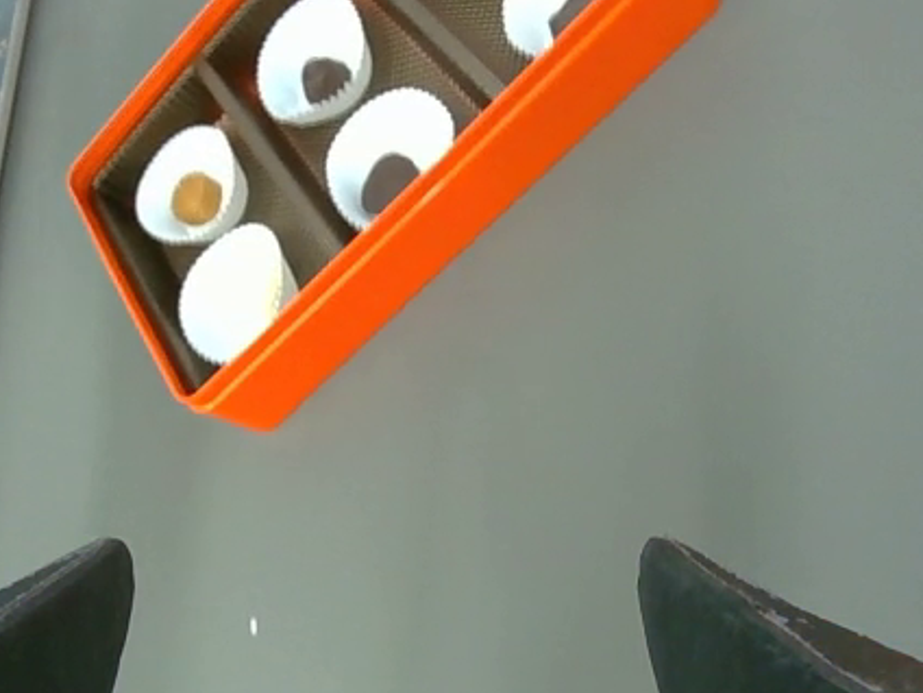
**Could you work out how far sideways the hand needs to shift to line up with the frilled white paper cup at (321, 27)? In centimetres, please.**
4.2 centimetres left

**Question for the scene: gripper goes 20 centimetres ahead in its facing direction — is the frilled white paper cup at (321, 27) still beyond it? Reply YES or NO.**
YES

